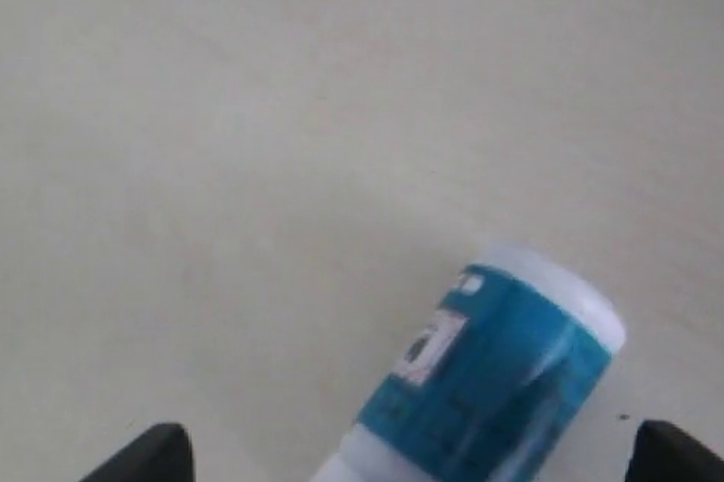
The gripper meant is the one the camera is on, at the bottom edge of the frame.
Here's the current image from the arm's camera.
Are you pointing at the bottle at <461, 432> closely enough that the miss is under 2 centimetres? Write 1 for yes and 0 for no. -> 1
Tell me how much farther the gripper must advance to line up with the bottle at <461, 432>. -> 1.4 centimetres
